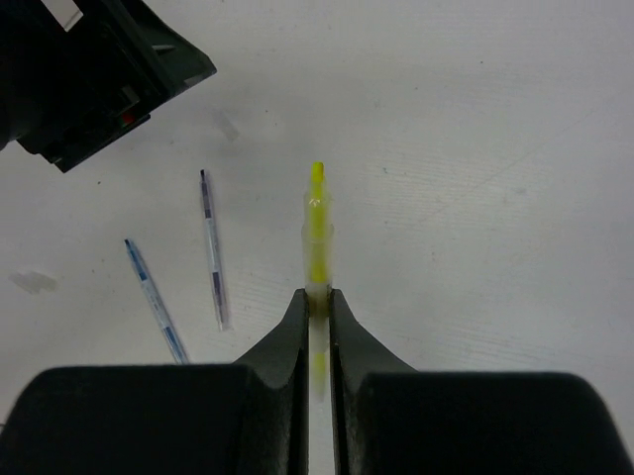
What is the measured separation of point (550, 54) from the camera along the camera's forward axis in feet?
0.960

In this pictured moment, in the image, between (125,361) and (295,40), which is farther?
(125,361)

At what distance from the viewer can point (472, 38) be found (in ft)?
1.000

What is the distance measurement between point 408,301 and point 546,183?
13.7 centimetres

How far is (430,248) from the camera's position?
31.0 centimetres

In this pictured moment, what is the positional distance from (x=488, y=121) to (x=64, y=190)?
0.400m

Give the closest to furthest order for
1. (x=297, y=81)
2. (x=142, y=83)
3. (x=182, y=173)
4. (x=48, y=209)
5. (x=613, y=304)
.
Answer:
(x=142, y=83)
(x=613, y=304)
(x=297, y=81)
(x=182, y=173)
(x=48, y=209)

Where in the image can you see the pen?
(317, 223)

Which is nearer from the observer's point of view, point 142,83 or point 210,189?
point 142,83

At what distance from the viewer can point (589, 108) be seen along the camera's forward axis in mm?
286

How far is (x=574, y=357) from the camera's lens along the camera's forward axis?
286 mm

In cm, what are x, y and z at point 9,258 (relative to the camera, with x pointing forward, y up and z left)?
(40.1, -1.6, 32.9)

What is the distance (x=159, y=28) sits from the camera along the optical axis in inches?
8.65

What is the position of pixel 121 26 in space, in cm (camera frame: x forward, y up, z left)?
(17.8, 10.0, 9.4)

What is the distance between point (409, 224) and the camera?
313 millimetres

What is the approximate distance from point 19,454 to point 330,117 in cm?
32.4

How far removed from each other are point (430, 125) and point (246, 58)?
17.4 cm

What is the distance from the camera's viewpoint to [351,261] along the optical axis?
12.72 inches
